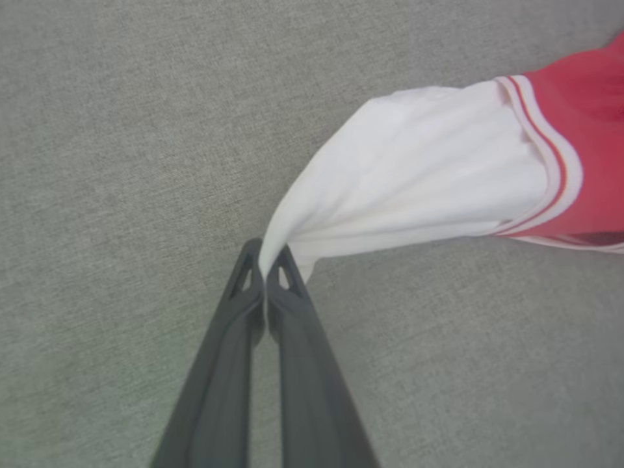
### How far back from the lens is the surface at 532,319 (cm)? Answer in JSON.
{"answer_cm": 17.0}

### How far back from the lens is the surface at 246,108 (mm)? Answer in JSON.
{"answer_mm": 163}

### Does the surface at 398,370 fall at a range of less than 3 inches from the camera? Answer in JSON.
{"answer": false}

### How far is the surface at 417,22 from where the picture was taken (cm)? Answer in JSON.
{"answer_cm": 18.9}

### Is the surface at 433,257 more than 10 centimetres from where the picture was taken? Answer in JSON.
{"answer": true}

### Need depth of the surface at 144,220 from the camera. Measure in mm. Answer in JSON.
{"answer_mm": 146}

